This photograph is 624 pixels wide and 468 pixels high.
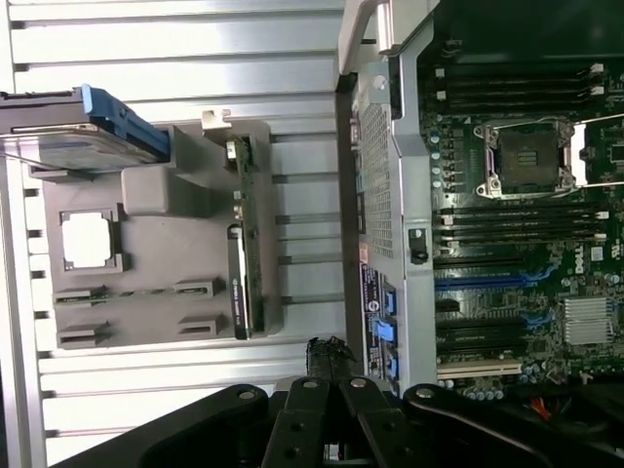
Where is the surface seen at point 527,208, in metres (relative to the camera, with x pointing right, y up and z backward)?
(0.206, 0.029, -0.363)

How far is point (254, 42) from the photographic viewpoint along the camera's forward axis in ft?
1.216

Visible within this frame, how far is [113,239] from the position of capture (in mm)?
357

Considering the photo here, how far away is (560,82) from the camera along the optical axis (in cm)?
35.8

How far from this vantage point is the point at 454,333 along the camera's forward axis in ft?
1.204

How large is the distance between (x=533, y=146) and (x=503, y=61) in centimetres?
8.4

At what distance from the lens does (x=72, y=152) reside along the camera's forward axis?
27.3cm

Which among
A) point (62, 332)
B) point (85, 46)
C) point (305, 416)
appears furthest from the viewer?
point (85, 46)

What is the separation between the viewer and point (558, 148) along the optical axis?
361 mm

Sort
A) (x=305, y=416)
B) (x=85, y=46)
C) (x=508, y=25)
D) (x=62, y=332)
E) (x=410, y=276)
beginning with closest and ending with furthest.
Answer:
(x=305, y=416) < (x=410, y=276) < (x=508, y=25) < (x=62, y=332) < (x=85, y=46)

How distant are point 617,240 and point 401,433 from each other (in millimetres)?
402

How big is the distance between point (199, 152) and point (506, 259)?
0.309 meters

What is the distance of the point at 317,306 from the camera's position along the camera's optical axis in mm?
382

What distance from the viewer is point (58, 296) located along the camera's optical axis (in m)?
0.341

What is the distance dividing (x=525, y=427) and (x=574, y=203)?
0.351m

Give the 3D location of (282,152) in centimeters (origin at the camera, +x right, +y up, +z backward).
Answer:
(-2.8, 8.4, -37.6)

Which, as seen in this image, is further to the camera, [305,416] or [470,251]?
[470,251]

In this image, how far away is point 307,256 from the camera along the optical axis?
38.0 centimetres

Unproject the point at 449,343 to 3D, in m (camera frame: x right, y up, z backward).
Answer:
(0.133, -0.101, -0.367)

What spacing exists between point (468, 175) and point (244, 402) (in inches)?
12.92

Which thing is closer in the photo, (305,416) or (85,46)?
(305,416)

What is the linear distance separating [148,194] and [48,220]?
20.4cm

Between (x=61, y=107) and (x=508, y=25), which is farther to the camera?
(x=508, y=25)
